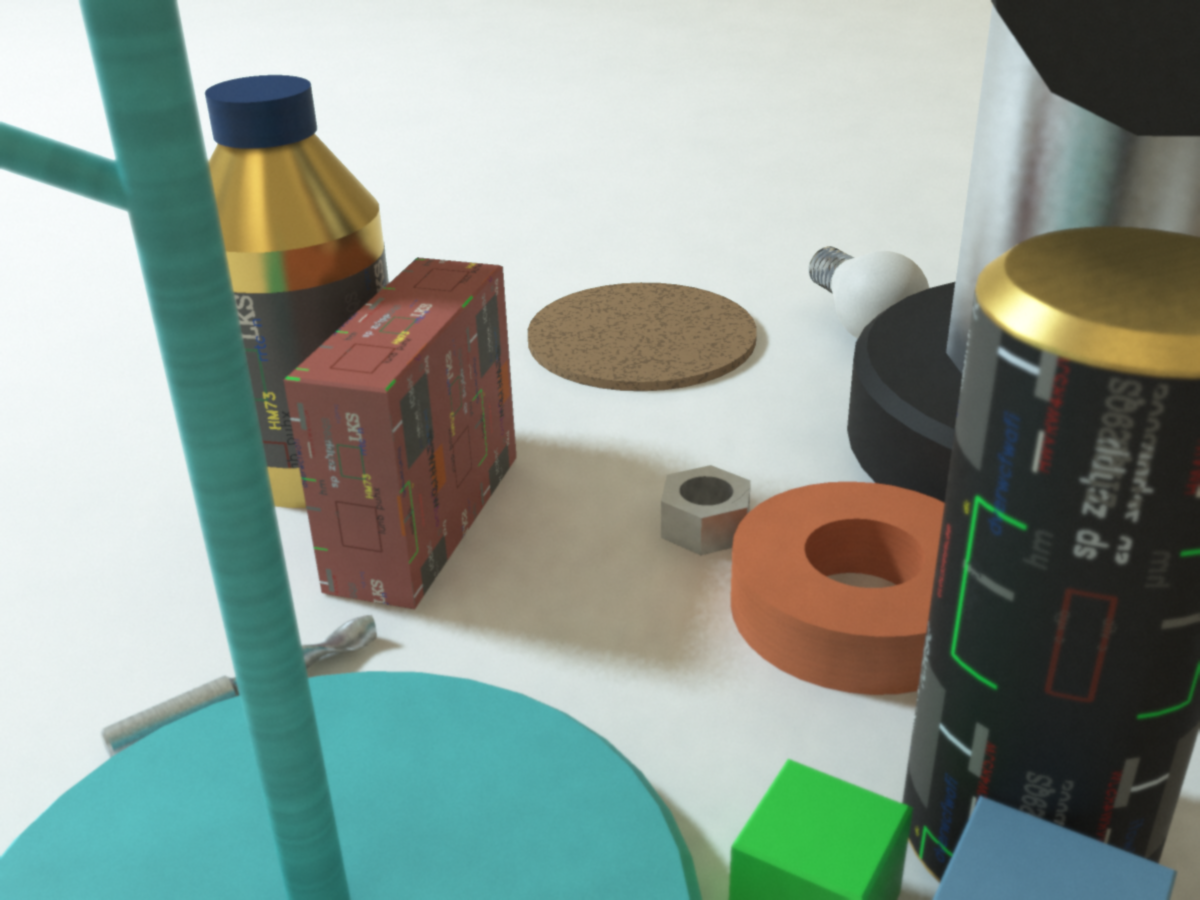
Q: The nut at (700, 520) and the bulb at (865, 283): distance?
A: ~15 cm.
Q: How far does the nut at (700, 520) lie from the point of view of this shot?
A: ~36 cm.
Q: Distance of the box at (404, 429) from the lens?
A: ~32 cm.
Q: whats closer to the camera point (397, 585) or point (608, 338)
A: Point (397, 585).
